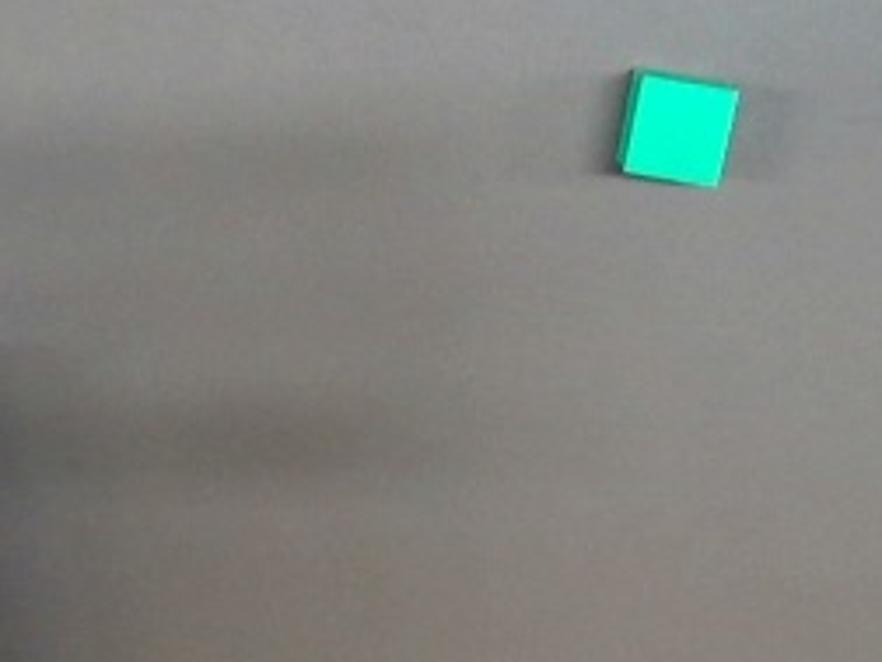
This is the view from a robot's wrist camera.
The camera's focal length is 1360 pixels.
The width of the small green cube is 37 millimeters.
